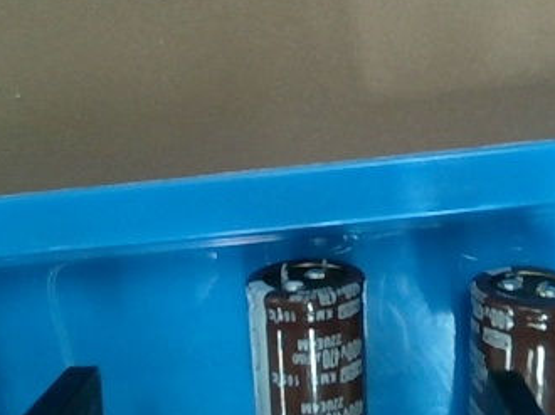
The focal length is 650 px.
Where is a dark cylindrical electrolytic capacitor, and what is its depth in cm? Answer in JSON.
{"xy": [305, 303], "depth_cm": 15.3}
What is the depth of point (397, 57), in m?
0.173
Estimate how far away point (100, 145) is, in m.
0.180
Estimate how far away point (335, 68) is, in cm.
17.4
